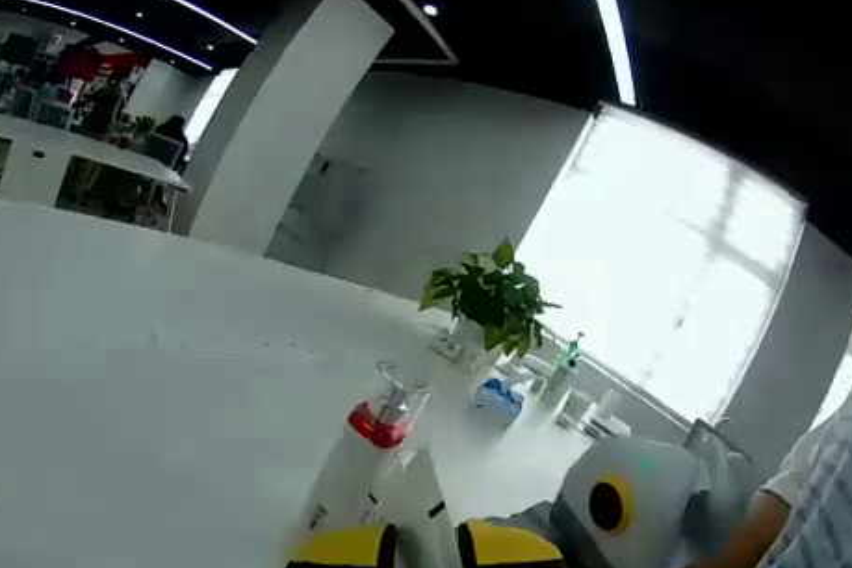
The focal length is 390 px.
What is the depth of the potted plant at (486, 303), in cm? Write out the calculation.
Real span ≈ 32.1 cm
Edge pixels: (459, 266), (522, 353)
Apparent span = √((522 − 459)² + (353 − 266)²) = 107 px
Depth = focal length × real span ÷ apparent span = 390 × 32.1 ÷ 107 = 117.0 cm
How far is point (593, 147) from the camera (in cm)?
226.7
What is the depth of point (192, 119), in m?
4.101
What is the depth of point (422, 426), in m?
0.610
